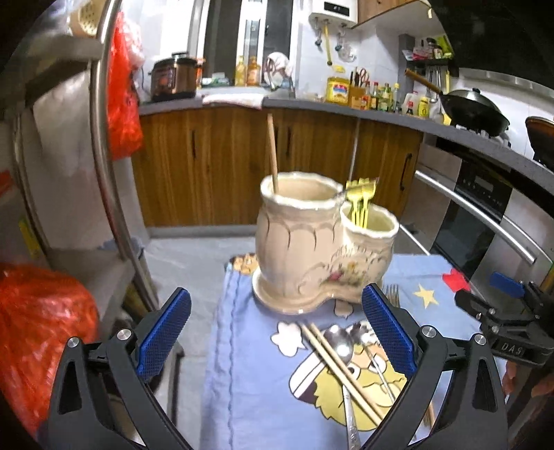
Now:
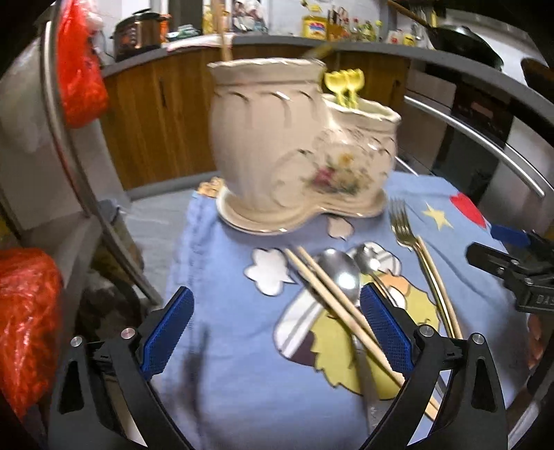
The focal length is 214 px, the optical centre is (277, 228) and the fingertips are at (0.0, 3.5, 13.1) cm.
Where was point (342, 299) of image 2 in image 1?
[339, 362]
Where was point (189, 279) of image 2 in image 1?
[230, 340]
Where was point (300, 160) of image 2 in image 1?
[320, 269]
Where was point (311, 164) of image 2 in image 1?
[327, 271]
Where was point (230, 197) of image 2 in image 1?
[263, 281]
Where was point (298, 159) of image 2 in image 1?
[319, 269]
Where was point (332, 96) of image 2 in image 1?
[350, 205]
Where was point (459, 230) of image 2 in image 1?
[444, 306]
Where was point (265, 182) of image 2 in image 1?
[294, 282]
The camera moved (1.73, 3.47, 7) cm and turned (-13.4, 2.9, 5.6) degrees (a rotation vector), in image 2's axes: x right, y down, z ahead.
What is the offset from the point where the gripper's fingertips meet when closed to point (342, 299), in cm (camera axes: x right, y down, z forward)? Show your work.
In image 1: (339, 362)
Lens distortion: too large to triangulate
Estimated depth ≈ 14.6 cm
Right of the camera ≈ 4.8 cm
Down from the camera ≈ 5.2 cm
From the fingertips = (right, down, depth) - fingertips = (4.8, 5.2, 14.6) - (0.0, 3.5, 13.1) = (4.8, 1.7, 1.5) cm
Between the fingers? no
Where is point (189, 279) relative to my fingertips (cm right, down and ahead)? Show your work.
In image 1: (230, 340)
Lens distortion: significant, but it mostly cancels in the depth
With the camera's turn undone = (230, 340) rotated by (13.4, -2.9, -5.6) degrees = (231, 287)
Disparity in x = 231 - 189 = 42 px
Pixels from centre = 231 - 277 = -46 px
Depth = (focal length · move right - pixels from centre · move ahead) / disparity = (214 · 1.73 - (-46) · 7) / 42 = (370.22 - (-322)) / 42 = 692.22 / 42 = 16.5 cm
Right of the camera ≈ -7.4 cm
Down from the camera ≈ 4.3 cm
From the fingertips = (right, down, depth) - fingertips = (-7.4, 4.3, 16.5) - (0.0, 3.5, 13.1) = (-7.4, 0.8, 3.4) cm
Between the fingers? no
